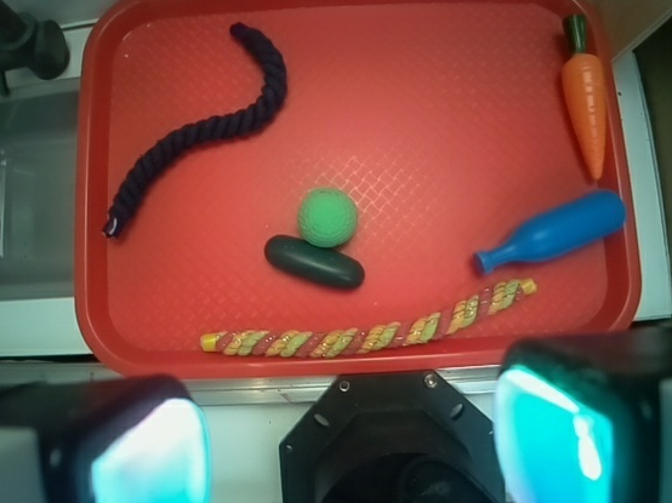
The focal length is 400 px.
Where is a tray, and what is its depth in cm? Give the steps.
Location: (425, 107)
Endpoints: (77, 188), (625, 158)
Span in the image = √((625 − 77)² + (188 − 158)²) = 549 px
Physical span ≈ 40.9 cm
Depth = focal length × physical span / span in the image = 400 × 40.9 / 549 = 29.8 cm
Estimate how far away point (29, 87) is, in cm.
29.6
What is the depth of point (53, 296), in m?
0.283
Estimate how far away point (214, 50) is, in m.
0.304
